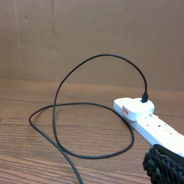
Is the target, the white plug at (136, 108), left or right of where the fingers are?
right
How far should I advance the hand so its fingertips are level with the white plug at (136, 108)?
approx. 25.6cm
